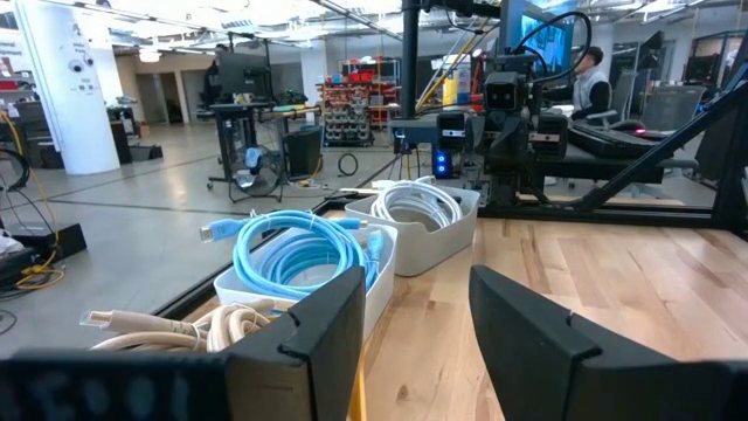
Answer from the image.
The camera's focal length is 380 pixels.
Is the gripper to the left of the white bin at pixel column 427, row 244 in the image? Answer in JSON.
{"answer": true}

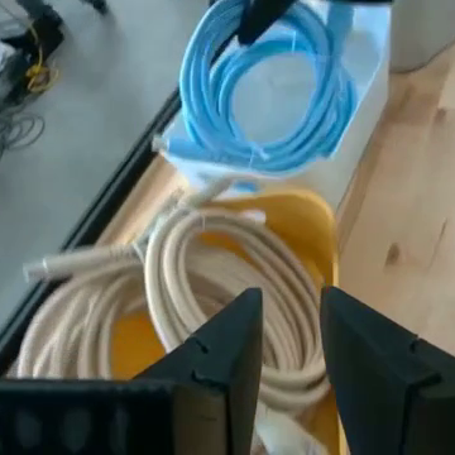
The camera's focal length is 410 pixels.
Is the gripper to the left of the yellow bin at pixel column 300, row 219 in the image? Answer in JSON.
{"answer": true}

